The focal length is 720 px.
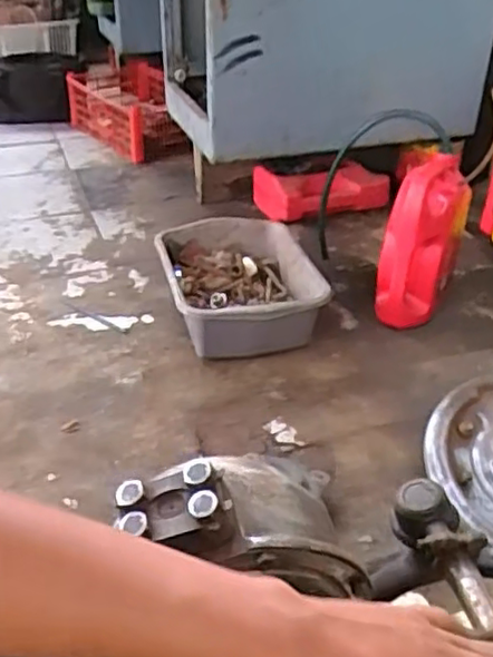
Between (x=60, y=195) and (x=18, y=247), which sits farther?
(x=60, y=195)

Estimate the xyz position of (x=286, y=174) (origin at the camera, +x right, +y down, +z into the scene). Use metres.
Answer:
(0.083, -0.323, 1.529)

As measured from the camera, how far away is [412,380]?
1.152 meters

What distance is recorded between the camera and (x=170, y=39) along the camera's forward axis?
59.76 inches

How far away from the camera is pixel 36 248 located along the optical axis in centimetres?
144.1

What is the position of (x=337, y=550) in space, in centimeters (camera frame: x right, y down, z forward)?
(5.9, 14.4, 45.7)

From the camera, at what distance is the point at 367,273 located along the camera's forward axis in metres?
1.432

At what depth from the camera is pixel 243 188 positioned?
164.1cm

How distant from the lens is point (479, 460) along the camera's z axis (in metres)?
0.962

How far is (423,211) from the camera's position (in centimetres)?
116.4

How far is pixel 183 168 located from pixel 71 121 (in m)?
0.380

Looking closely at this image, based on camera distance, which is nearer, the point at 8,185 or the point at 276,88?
the point at 276,88

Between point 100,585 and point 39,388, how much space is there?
844 mm

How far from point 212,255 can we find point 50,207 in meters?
0.485

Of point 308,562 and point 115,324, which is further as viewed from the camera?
point 115,324

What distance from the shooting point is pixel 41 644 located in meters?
0.312

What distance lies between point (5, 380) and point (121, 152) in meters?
0.919

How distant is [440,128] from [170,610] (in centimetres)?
132.7

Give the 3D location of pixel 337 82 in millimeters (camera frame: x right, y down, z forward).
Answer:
(170, -458, 1377)

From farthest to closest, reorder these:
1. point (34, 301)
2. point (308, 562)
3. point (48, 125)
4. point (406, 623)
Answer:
point (48, 125), point (34, 301), point (308, 562), point (406, 623)

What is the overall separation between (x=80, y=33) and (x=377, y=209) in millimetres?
1125

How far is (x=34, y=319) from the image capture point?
1.272m

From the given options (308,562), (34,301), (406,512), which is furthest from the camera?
(34,301)
